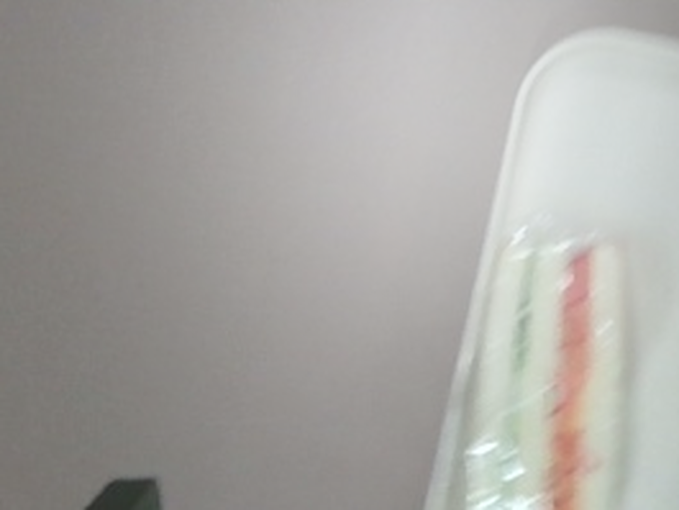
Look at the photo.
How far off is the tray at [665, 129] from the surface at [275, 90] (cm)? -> 14.9 cm.
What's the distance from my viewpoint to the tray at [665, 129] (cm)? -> 35.7 cm.
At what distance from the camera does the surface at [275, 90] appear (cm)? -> 38.4 cm.
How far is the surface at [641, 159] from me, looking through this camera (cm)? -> 36.3 cm.
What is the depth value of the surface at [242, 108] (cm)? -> 39.0 cm.
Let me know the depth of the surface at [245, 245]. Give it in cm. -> 40.8 cm.
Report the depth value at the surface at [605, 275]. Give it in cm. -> 37.1 cm.
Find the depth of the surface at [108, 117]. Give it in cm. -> 40.1 cm.
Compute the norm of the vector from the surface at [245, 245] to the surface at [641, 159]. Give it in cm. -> 16.0 cm.
